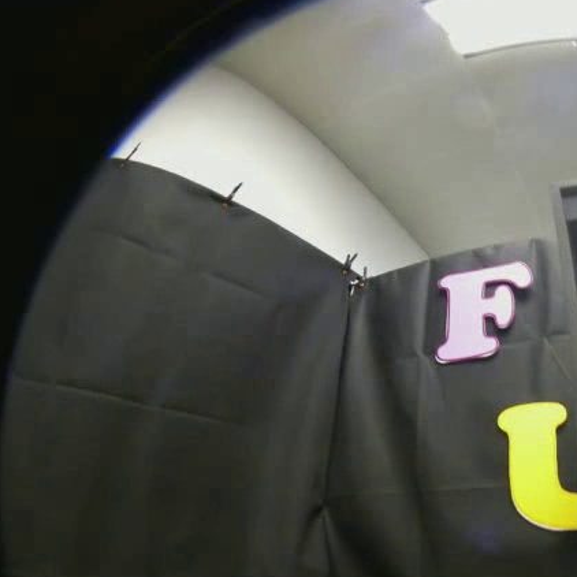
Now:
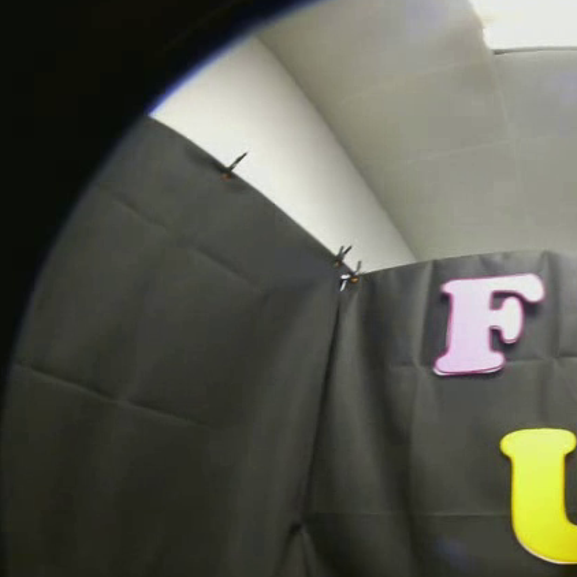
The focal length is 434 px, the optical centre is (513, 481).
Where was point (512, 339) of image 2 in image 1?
[505, 324]
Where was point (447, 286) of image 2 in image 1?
[444, 281]
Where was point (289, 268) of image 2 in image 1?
[297, 280]
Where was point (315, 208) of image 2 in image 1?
[319, 223]
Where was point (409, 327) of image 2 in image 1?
[412, 322]
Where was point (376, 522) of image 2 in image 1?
[388, 501]
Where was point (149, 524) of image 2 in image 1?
[181, 509]
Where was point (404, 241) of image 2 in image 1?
[415, 243]
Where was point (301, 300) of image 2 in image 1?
[312, 306]
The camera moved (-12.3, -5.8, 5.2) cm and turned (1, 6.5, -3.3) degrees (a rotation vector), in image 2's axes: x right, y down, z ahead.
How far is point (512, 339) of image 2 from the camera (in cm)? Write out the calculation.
Same point in image 1: (505, 324)
Lens distortion: too large to triangulate
Depth by eye: about 108.0 cm
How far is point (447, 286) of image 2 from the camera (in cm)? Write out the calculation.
Same point in image 1: (444, 281)
Lens distortion: too large to triangulate
Depth by eye: about 117.7 cm
